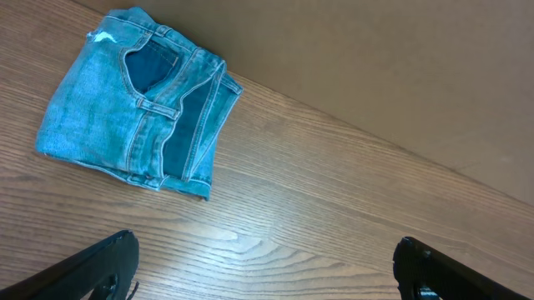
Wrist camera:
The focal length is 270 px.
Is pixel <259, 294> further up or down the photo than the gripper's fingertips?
In the photo, pixel <259, 294> appears further down.
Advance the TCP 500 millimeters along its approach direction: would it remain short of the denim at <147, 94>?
No.
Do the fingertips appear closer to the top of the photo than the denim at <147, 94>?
No.
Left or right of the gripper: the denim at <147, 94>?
Relative to the end effector, the denim at <147, 94> falls on the left.
